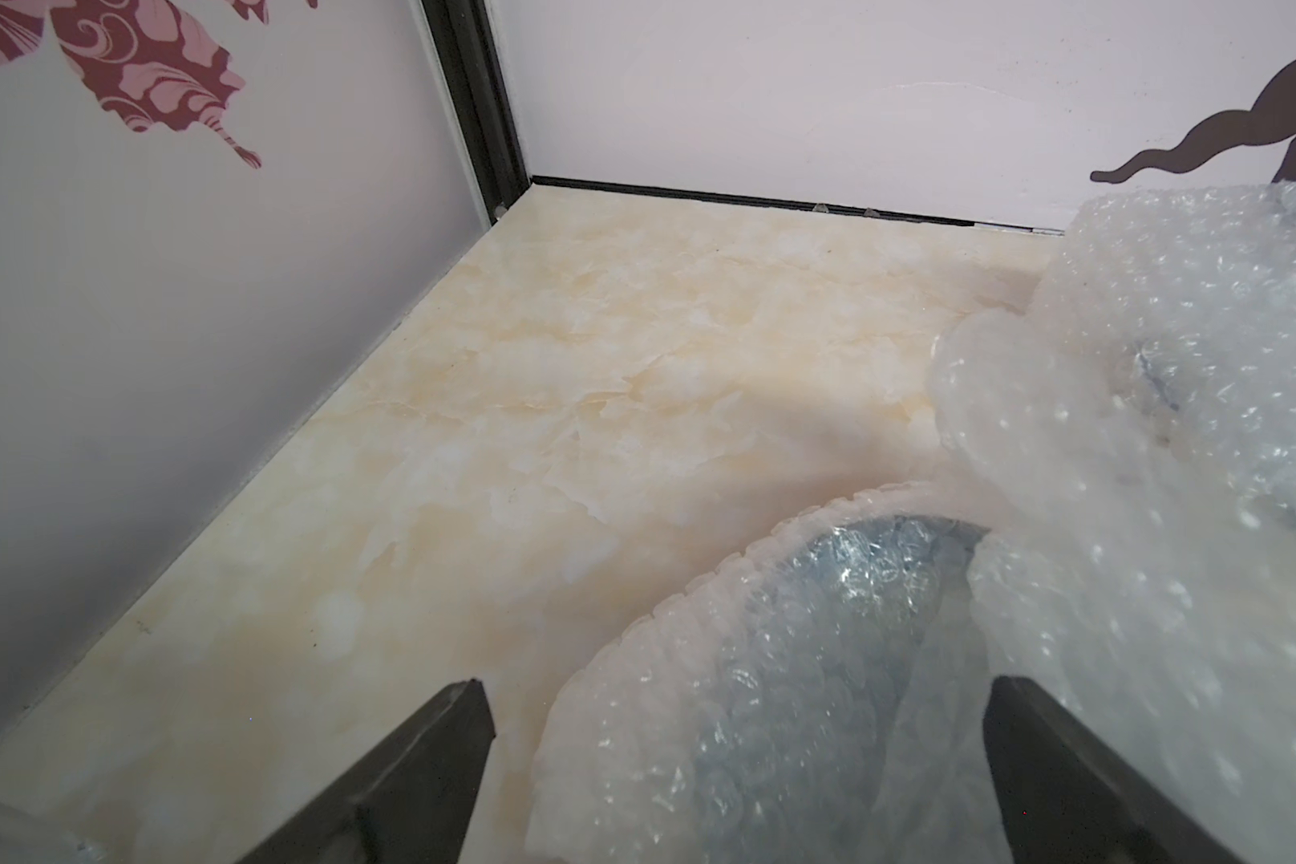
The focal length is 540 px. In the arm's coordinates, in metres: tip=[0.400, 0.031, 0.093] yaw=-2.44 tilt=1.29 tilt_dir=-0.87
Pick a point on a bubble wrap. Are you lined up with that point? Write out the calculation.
Bubble wrap: at (1221, 417)
Going straight down, the gripper lands at: (726, 830)
Gap right in the picture: about 0.159 m
Gap up in the picture: about 0.092 m
Picture right, in the arm's axes = (cos(yaw), sin(yaw)) = (cos(-2.44), sin(-2.44)) = (-0.764, -0.645)
Picture up, in the arm's axes = (-sin(yaw), cos(yaw)) = (0.645, -0.764)
Move = gap right * picture right + gap up * picture up = 0.159 * (-0.764, -0.645) + 0.092 * (0.645, -0.764) = (-0.062, -0.173) m
New position = tip + move = (0.400, 0.031) + (-0.062, -0.173) = (0.338, -0.142) m
Distance to move = sqrt((-0.062)^2 + (-0.173)^2) = 0.184 m
Lined up (within 0.02 m)? 0.184 >= 0.02, so no
